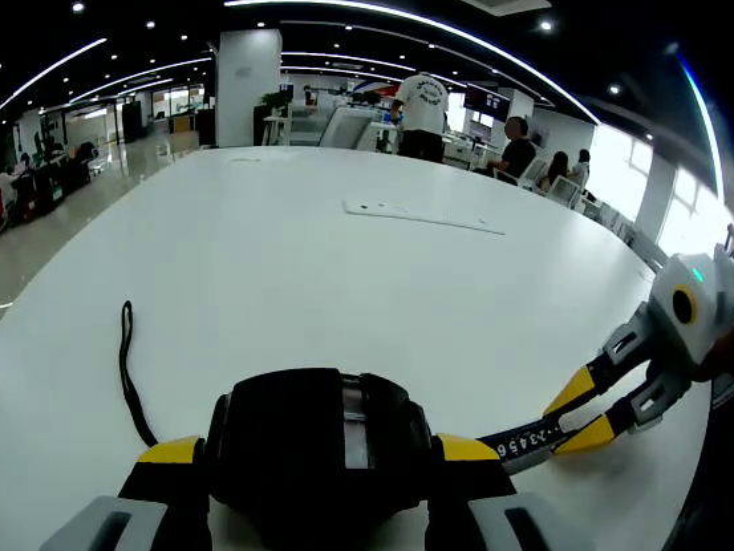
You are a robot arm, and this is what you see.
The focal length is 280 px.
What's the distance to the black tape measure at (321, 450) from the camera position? 6.3 cm
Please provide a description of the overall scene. Grippers with yellow-tipped fingers are handling a black tape measure above a white table, with one holding its body and another at the right gripping the extended tape. A thin white strip-like object lies farther back on the table. Beyond it is an open-plan office with several people, chairs and a dark ceiling with linear lights.
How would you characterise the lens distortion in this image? The image shows strong wide-angle distortion, with straight lines such as the ceiling lights appearing curved.
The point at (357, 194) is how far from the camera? 46.1 cm
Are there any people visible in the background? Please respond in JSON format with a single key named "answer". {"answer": "yes"}
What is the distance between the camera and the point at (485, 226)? 45.0 cm
